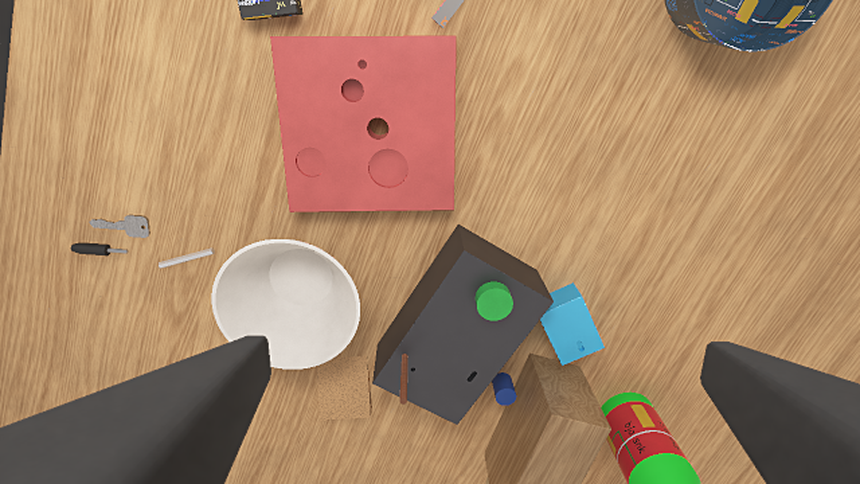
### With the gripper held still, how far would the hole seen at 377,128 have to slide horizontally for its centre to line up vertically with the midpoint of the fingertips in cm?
4.7 cm.

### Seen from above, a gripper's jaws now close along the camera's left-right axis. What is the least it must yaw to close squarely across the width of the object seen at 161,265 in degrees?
78 deg.

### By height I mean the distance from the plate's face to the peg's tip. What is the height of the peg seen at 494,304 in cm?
1.3 cm.

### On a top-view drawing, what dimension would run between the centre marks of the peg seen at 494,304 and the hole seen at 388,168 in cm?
13.4 cm.

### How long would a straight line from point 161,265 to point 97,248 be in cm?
5.7 cm.

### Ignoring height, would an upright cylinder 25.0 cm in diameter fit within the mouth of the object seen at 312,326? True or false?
False.

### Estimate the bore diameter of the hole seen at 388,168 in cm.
3.4 cm.

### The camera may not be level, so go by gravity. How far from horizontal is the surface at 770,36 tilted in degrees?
84 deg.

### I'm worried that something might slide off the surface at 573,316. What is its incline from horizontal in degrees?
0 deg.

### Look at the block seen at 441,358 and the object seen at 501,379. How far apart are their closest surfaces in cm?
3.3 cm.

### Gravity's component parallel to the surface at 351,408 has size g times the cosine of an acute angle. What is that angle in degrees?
75 deg.

